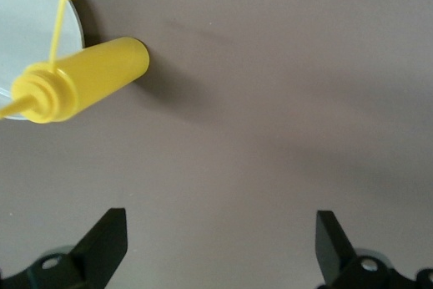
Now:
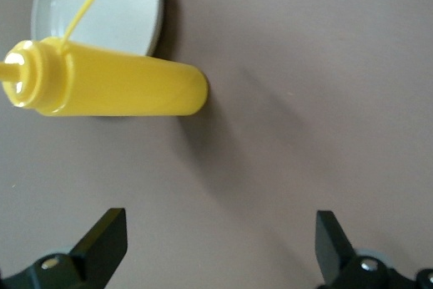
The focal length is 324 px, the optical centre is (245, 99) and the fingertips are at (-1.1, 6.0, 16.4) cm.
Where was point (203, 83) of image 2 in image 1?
[142, 47]
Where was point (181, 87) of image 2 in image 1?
[131, 57]
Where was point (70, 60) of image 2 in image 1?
[62, 73]
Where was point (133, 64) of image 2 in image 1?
[96, 56]
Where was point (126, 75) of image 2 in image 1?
[97, 66]
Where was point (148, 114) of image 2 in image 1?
[118, 88]
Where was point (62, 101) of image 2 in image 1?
[74, 105]
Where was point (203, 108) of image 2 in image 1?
[150, 64]
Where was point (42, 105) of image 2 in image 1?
[63, 114]
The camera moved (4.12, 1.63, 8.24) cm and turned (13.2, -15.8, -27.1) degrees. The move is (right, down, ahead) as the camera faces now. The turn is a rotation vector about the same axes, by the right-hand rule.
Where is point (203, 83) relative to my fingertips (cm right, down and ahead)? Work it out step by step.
Match in image 1: (142, 47)
Lens distortion: small
Without the rotation = (142, 47) rotated by (-13.2, 15.8, 27.1) degrees = (249, 102)
Disparity in x = 249 - 203 = 46 px
Pixels from centre = 249 - 245 = 4 px
Depth = (focal length * move right - pixels from centre * move ahead) / disparity = (324 * 4.12 - 4 * 8.24) / 46 = (1334.88 - 32.96) / 46 = 1301.92 / 46 = 28.3 cm
Right of the camera = (x - centre x) * depth / focal length = (203 - 245) * 28.3 / 324 = -3.7 cm
Down from the camera = (y - centre y) * depth / focal length = (83 - 99) * 28.3 / 324 = -1.4 cm
From the fingertips = (right, down, depth) - fingertips = (-3.7, -1.4, 28.3) - (-1.1, 6.0, 16.4) = (-2.6, -7.4, 11.9) cm
Is that point where the fingertips would close? no
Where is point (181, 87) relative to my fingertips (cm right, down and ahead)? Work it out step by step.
Match in image 1: (131, 57)
Lens distortion: small
Without the rotation = (131, 57) rotated by (-13.2, 15.8, 27.1) degrees = (235, 106)
Disparity in x = 235 - 181 = 54 px
Pixels from centre = 235 - 245 = -10 px
Depth = (focal length * move right - pixels from centre * move ahead) / disparity = (324 * 4.12 - (-10) * 8.24) / 54 = (1334.88 - (-82.4)) / 54 = 1417.28 / 54 = 26.2 cm
Right of the camera = (x - centre x) * depth / focal length = (181 - 245) * 26.2 / 324 = -5.2 cm
Down from the camera = (y - centre y) * depth / focal length = (87 - 99) * 26.2 / 324 = -1.0 cm
From the fingertips = (right, down, depth) - fingertips = (-5.2, -1.0, 26.2) - (-1.1, 6.0, 16.4) = (-4.1, -7.0, 9.8) cm
Is that point where the fingertips would close? no
